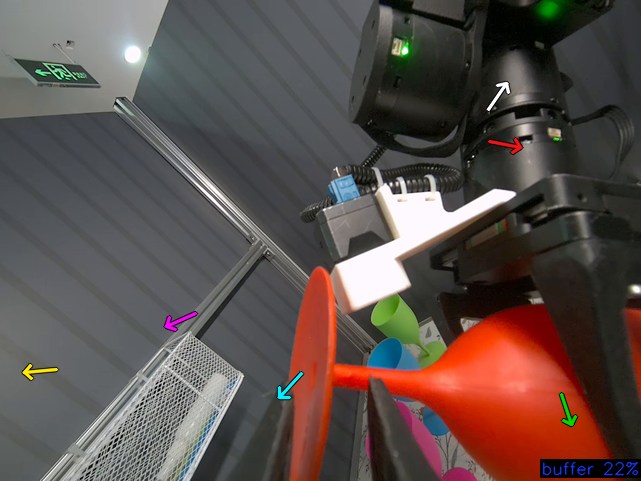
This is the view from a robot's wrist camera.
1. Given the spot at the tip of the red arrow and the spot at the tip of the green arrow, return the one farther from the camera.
spot at the tip of the red arrow
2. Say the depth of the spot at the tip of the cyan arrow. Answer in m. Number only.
0.083
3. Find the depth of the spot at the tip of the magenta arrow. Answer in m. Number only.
0.509
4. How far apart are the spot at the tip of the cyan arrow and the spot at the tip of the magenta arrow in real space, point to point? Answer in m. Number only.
0.516
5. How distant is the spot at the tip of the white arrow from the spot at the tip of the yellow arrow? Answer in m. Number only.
0.583
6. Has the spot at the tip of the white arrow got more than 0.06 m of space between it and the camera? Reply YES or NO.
YES
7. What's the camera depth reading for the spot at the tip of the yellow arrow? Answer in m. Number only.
0.361
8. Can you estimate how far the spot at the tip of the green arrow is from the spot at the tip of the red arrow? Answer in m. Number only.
0.114
